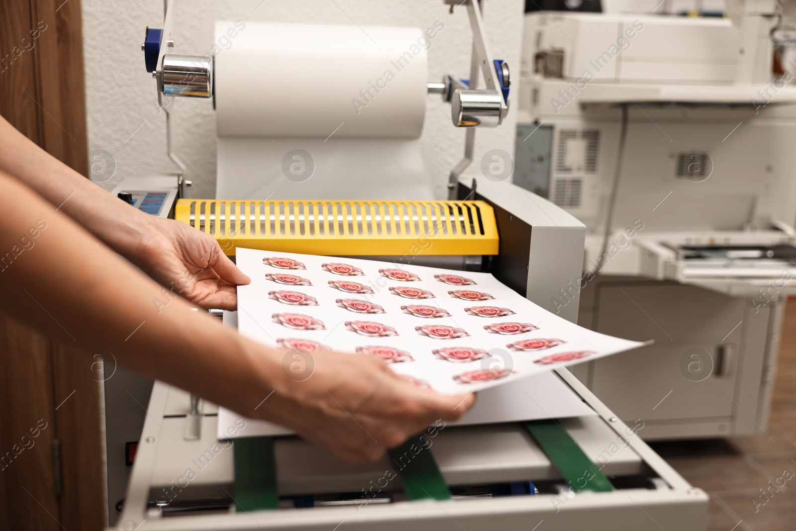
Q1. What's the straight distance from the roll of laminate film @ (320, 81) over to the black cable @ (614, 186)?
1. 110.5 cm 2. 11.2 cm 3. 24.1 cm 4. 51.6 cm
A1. 1

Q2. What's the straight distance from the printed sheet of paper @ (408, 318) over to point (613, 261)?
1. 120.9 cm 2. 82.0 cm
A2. 1

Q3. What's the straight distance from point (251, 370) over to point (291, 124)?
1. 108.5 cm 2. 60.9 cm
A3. 2

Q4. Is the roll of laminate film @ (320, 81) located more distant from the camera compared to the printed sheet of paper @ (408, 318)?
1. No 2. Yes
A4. 2

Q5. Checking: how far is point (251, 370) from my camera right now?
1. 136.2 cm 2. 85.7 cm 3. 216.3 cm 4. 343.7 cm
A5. 2

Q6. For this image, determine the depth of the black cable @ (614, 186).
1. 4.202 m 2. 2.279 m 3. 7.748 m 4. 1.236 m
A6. 2

